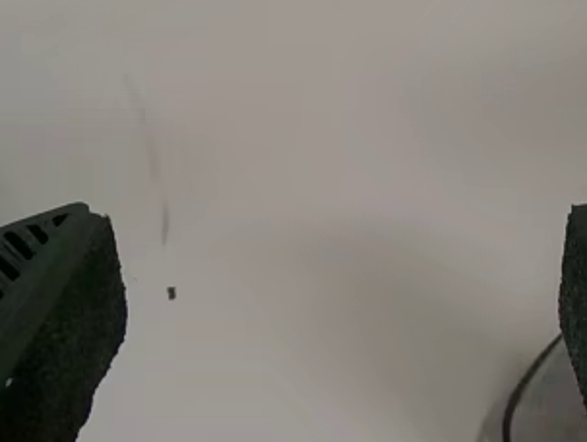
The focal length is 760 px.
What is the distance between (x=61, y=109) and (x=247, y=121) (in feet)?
0.325

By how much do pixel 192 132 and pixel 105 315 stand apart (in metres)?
0.293

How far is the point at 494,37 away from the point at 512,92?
37mm

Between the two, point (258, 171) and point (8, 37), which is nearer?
point (258, 171)

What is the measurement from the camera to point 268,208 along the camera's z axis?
389 mm

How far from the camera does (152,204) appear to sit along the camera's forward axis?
0.394 m

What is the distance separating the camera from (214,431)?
35.3 centimetres

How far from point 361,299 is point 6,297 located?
277mm

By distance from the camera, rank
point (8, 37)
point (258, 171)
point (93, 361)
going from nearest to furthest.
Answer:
point (93, 361)
point (258, 171)
point (8, 37)

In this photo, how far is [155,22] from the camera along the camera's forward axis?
433 millimetres

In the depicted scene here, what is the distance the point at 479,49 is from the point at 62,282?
0.353m

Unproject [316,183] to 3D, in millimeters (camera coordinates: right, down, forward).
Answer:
(13, -20, 392)

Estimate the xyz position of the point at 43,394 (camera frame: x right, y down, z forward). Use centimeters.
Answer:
(-3.0, 2.1, 9.8)

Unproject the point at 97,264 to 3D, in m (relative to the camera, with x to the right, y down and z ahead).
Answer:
(-0.028, 0.006, 0.117)

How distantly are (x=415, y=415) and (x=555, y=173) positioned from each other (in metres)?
0.144

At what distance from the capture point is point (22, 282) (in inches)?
4.13

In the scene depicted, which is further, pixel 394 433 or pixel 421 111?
pixel 421 111

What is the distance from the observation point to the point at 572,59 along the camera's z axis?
0.408 meters

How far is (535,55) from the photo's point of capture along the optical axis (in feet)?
1.348

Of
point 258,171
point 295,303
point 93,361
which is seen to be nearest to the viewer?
point 93,361

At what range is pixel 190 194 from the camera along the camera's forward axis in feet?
1.294

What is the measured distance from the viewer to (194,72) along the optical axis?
1.377 feet

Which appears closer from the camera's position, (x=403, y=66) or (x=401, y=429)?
(x=401, y=429)
